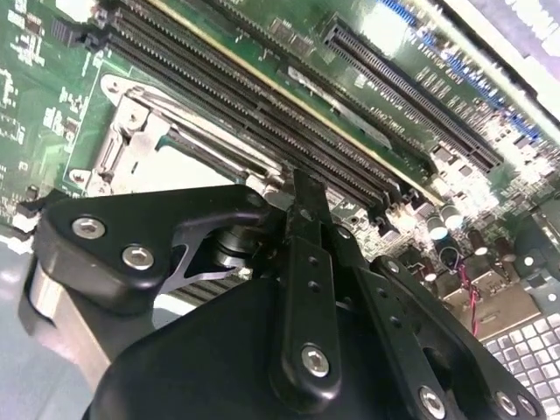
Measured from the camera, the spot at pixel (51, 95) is 148 mm away.
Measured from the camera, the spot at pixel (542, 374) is 151 mm away.
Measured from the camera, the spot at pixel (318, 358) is 66 mm away.
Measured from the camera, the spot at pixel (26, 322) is 81 mm away.
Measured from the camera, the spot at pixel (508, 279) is 182 mm away.
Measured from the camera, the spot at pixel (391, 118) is 146 mm away.
